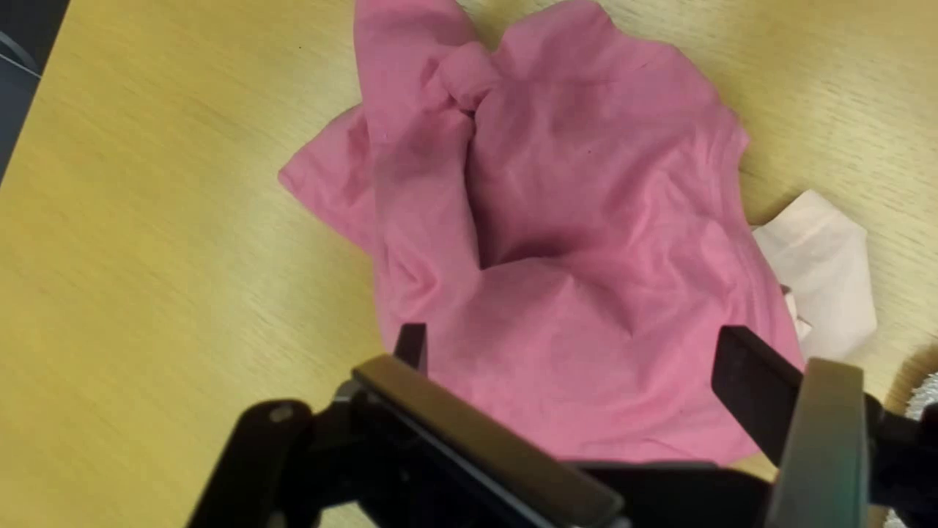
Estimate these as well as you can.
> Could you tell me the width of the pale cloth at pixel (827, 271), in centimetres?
Around 4.5 cm across.
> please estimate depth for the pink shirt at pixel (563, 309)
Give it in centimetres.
Maybe 25.9 cm.
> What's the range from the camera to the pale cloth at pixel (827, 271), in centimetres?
Approximately 27.5 cm.
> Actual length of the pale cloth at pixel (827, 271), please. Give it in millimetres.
It's 84 mm long.
